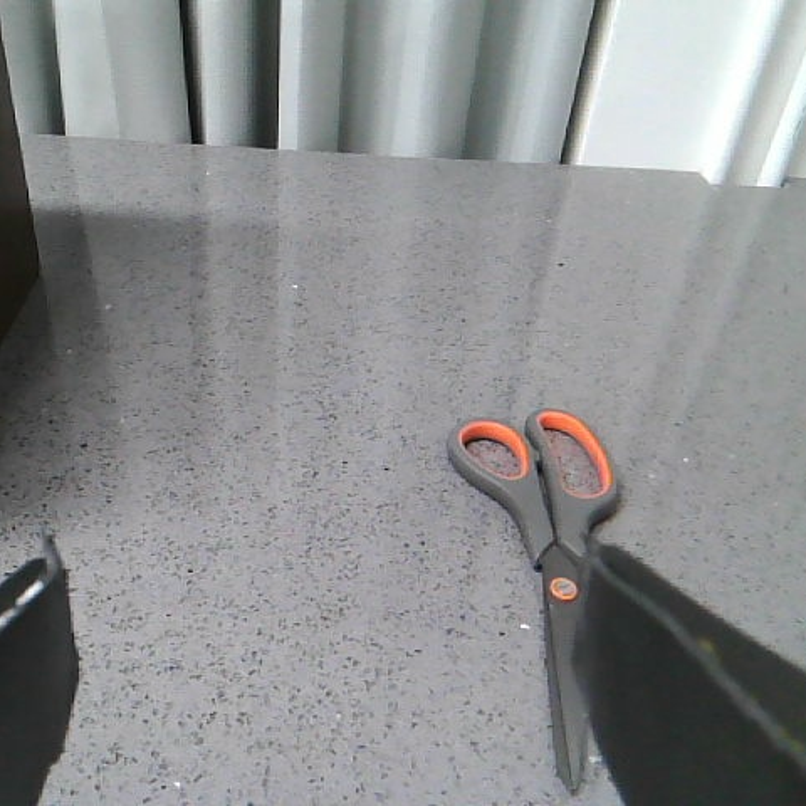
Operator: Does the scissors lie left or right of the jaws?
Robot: Right.
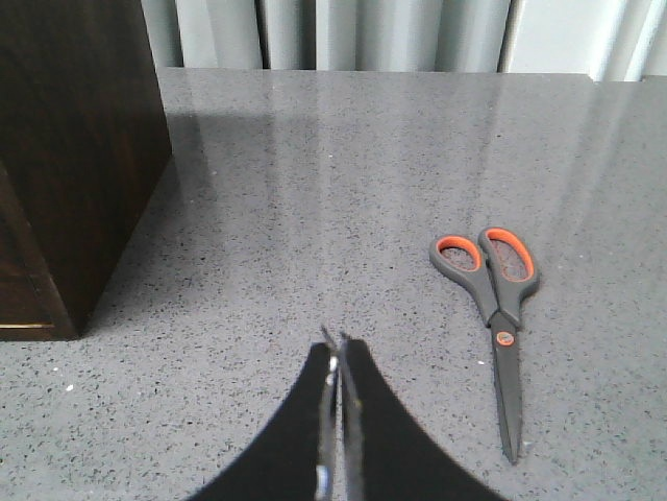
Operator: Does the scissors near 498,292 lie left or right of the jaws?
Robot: Right.
